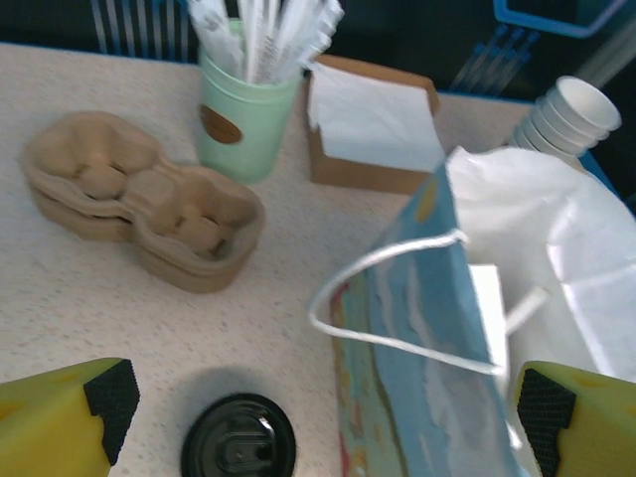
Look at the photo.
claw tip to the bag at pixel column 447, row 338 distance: 5.0 in
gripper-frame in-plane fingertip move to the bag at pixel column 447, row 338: 2.5 in right / 2.5 in down
